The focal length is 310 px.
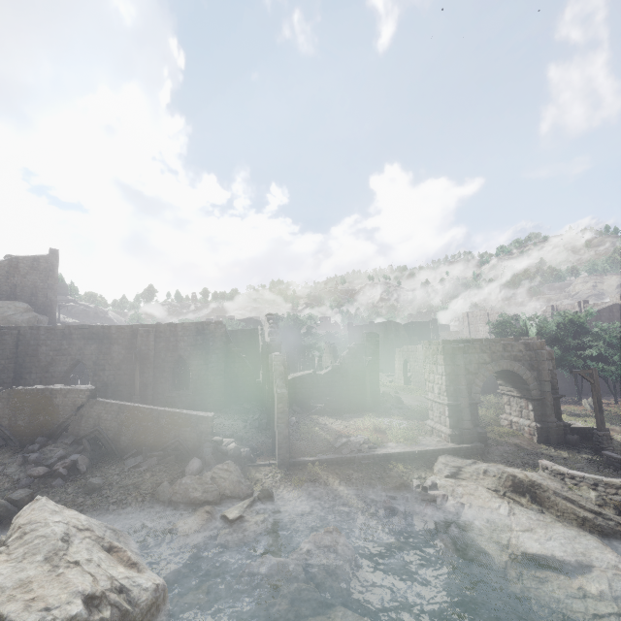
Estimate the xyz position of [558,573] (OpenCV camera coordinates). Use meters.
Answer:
(8.16, 8.67, 10.22)

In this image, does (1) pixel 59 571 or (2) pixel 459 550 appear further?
(2) pixel 459 550

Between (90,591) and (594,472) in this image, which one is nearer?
(90,591)

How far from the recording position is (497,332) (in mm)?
30000

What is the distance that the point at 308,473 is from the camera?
51.1ft

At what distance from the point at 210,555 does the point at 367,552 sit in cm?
571

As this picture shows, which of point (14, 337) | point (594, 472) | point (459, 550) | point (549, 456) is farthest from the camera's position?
point (14, 337)

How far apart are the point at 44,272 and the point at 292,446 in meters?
56.1

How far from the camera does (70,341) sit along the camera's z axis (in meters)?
24.5

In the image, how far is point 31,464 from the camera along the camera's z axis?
13.9 meters

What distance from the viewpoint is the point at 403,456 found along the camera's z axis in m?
16.9

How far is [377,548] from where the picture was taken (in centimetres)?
1170

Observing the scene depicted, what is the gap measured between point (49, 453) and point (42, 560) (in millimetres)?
9625

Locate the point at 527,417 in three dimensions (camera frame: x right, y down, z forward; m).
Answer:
(13.85, 6.85, 19.83)

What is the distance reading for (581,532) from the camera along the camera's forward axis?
36.8 ft

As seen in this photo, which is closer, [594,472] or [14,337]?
[594,472]

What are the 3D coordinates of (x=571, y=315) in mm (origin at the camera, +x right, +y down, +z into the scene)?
(27715, 568, 33031)

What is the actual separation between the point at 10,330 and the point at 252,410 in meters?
19.3

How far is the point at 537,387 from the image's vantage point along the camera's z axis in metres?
19.4

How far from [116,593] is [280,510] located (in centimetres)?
730

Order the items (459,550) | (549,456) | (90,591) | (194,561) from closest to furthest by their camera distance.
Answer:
(90,591) < (194,561) < (459,550) < (549,456)

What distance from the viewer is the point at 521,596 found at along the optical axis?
32.2 feet

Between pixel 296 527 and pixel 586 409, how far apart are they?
29.5m
